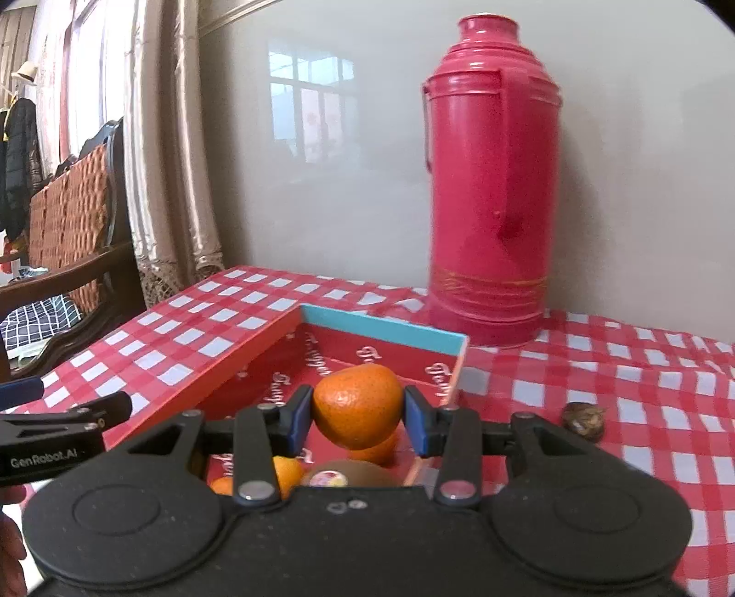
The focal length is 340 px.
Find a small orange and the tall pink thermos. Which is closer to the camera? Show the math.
Small orange: pixel (356, 406), depth ≈ 11.7 cm
Tall pink thermos: pixel (489, 197), depth ≈ 28.9 cm
Compare the depths: 11.7 < 28.9
Answer: small orange
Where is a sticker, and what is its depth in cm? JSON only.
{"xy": [329, 478], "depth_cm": 17.0}
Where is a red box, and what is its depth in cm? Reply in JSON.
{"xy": [257, 348], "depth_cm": 29.1}
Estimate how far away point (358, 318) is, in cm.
31.7
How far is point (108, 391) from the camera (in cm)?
29.9
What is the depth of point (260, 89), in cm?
52.1
